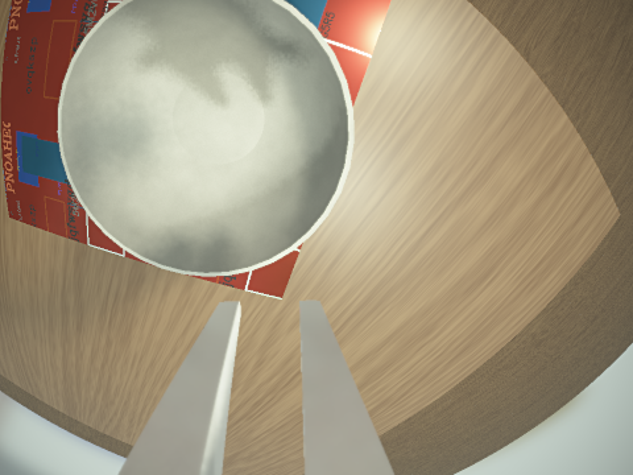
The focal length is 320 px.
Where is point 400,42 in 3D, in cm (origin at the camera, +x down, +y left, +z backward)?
(-14.4, -6.5, -20.2)

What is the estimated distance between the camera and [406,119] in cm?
23.2

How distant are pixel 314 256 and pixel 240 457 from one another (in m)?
0.52

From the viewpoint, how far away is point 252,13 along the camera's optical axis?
5.92 inches

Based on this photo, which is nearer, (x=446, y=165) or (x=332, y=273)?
(x=446, y=165)

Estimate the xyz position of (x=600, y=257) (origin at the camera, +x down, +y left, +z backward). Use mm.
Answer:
(136, -1936, -1562)

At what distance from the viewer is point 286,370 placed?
0.38m

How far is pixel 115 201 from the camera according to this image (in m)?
0.19

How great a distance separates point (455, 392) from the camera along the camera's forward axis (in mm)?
2127

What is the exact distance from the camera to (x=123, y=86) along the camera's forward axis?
0.575ft

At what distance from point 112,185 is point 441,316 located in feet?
1.15

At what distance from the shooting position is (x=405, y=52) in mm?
205

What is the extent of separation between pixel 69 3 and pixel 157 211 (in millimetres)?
203

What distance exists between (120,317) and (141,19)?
0.32m

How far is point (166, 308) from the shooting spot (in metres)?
0.32

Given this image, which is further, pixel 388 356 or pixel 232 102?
pixel 388 356

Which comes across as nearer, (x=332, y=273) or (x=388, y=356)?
(x=332, y=273)
